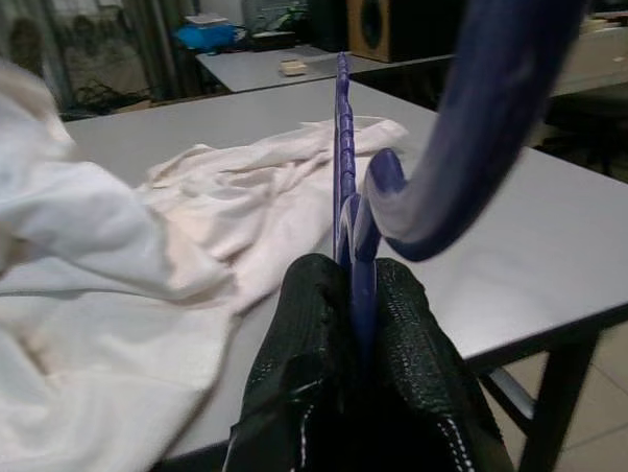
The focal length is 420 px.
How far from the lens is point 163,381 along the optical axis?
179mm

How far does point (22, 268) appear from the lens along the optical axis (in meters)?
0.189

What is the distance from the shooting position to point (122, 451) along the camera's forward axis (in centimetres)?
15.6

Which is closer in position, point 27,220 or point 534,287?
point 27,220

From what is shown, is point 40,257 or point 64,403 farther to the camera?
point 40,257

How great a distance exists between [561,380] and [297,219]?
0.264 metres

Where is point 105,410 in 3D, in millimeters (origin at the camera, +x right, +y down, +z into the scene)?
(-81, 68, 162)

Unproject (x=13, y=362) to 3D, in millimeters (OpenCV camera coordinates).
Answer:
(-121, 51, 167)

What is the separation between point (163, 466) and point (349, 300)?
13.6cm

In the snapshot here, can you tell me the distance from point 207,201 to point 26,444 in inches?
6.98

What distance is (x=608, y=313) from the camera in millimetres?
228

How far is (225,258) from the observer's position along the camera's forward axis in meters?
0.268

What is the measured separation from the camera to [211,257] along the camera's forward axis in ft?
0.822

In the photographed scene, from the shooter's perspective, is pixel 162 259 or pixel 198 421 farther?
pixel 162 259

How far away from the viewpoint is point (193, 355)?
0.193 meters

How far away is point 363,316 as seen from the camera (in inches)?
2.72

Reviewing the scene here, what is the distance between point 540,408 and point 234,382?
12.83 inches
